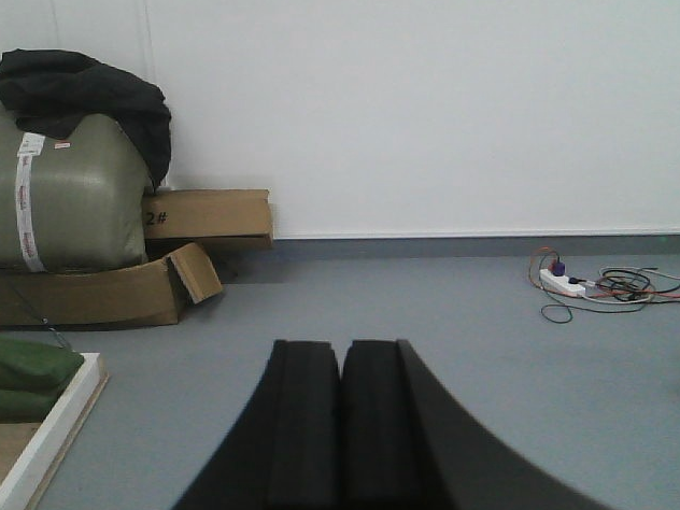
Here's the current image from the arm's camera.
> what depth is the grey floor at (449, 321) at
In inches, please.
76.1 inches
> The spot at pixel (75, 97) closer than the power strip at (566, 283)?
yes
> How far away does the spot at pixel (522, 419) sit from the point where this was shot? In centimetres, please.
146.3 centimetres
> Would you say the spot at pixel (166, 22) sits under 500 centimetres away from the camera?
yes
